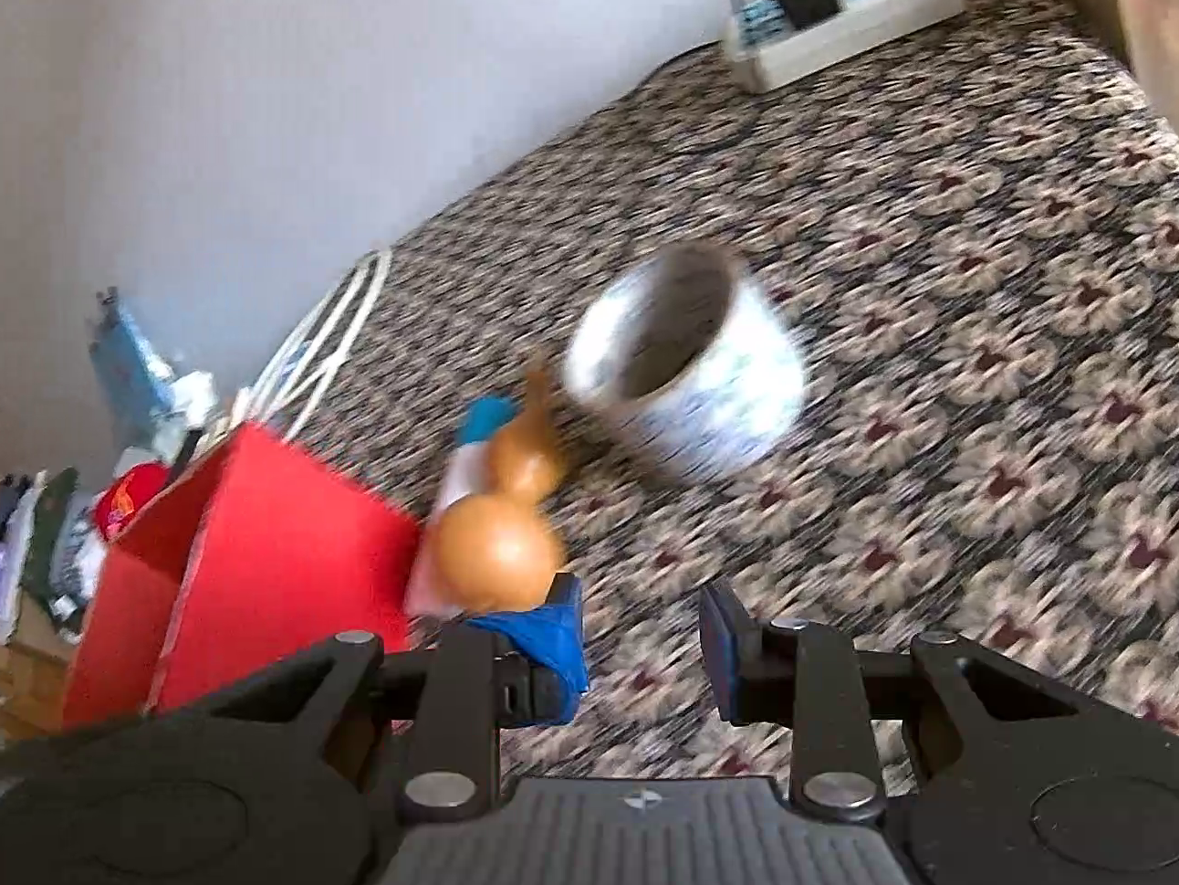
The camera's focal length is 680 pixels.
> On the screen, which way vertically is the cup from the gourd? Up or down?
up
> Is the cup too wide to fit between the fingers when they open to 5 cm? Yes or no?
yes
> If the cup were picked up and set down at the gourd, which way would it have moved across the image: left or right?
left
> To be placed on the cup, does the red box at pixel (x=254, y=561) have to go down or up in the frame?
up
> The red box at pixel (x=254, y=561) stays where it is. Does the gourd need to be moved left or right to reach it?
left
